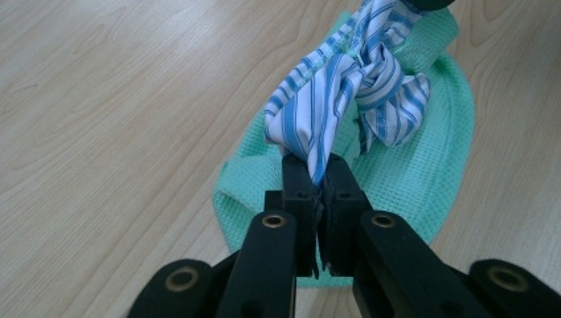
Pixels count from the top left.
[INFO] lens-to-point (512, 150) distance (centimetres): 17
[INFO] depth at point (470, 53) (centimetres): 20
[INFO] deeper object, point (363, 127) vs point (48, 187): point (48, 187)
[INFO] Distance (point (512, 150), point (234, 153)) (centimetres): 17
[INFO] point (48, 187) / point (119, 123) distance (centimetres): 6
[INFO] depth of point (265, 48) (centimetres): 22
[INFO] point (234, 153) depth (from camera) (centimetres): 18
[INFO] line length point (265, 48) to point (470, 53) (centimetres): 15
